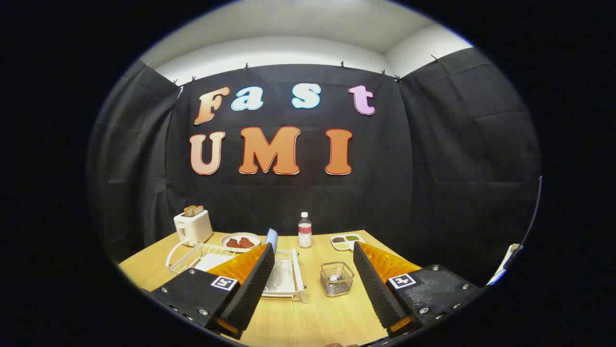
whether point column 437, row 134 is farther from the viewer than point column 386, row 105
Answer yes or no.
Answer: No
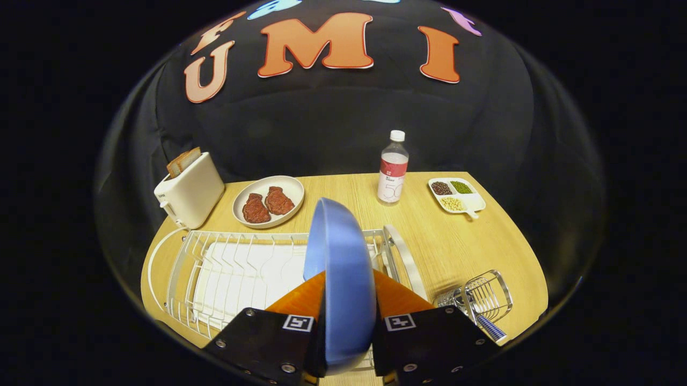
whether the dish rack at column 214, row 267 is farther from the viewer than the divided dish at column 457, row 195
Answer yes or no.
Answer: No
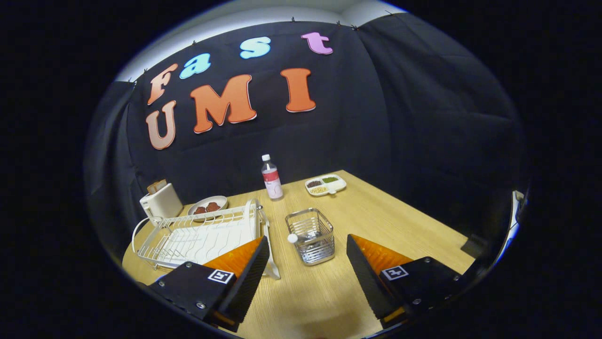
whether the red label at column 272, row 178 is farther from the viewer than the wooden table at column 390, row 221
Answer yes or no.
Answer: Yes
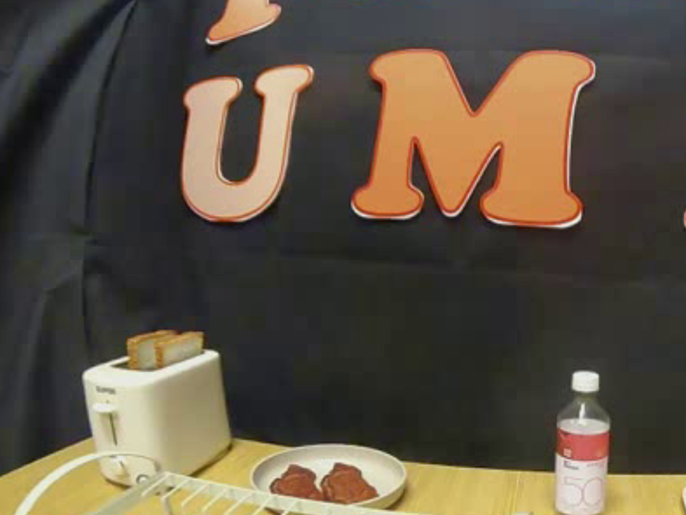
whether point column 294, row 257 is farther from the viewer than point column 597, row 123
Answer yes or no.
Answer: Yes
